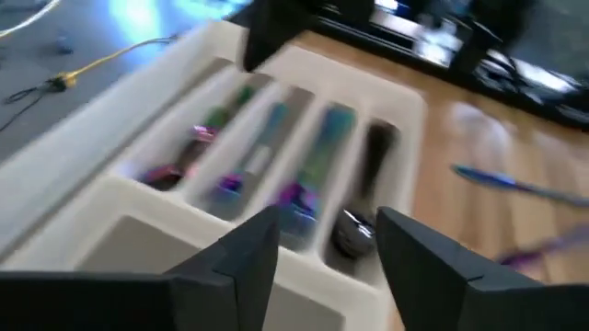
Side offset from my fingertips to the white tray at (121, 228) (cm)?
Left: 16.1cm
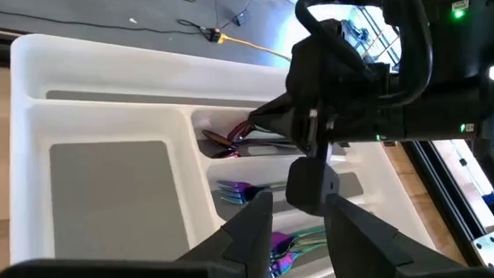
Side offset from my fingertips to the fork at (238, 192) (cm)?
Left: 3.8cm
